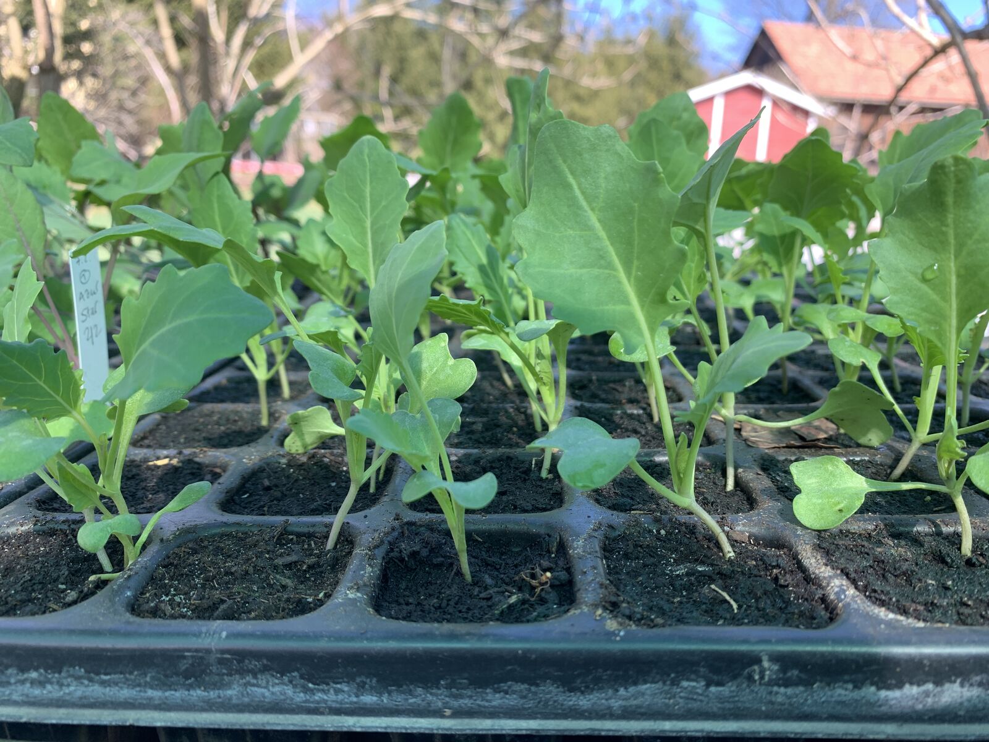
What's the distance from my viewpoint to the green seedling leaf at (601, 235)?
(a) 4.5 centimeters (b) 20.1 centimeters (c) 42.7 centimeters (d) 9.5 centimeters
b
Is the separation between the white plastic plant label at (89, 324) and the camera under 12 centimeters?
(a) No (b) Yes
a
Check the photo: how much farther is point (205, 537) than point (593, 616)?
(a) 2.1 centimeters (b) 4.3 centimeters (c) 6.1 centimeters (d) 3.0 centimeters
b
